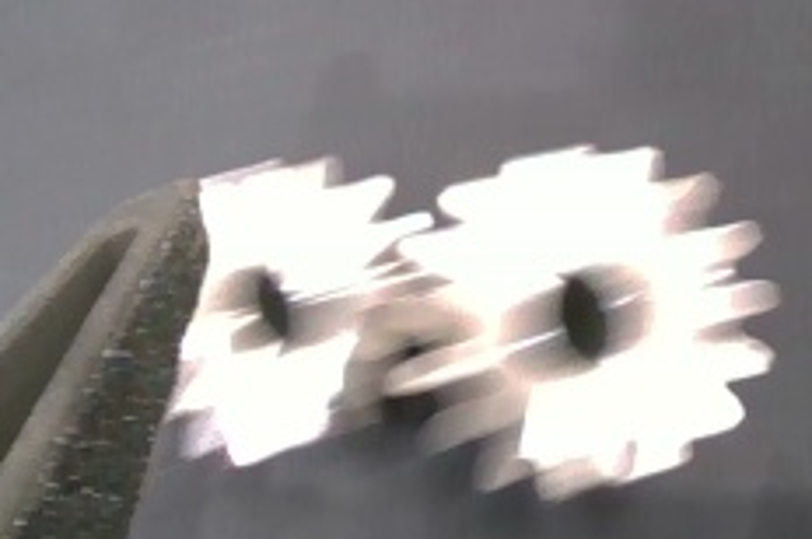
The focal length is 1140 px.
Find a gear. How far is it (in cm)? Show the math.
Position in the image: (589, 302)
Edge pixels: (564, 493), (600, 156)
Apparent span = sqrt((600 - 564)**2 + (493 - 156)**2) = 339 px
Physical span ~ 5.1 cm
Distance = focal length * physical span / apparent span = 1140 * 5.1 / 339 = 17.2 cm
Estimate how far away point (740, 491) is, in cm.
19.7
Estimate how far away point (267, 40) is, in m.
0.190
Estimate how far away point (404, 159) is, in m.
0.191
